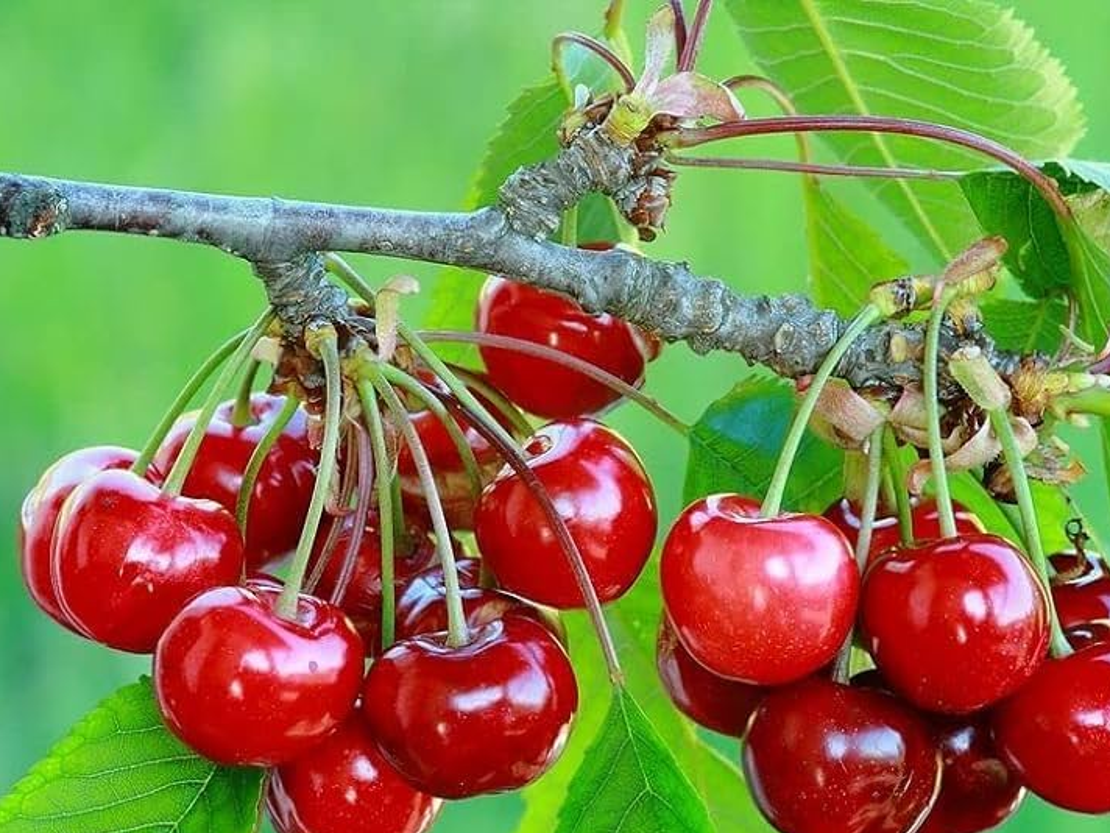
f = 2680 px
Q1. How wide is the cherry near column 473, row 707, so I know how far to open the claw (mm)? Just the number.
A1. 23

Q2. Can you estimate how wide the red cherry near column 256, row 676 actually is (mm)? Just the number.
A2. 22

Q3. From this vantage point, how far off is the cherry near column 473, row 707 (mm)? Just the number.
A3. 289

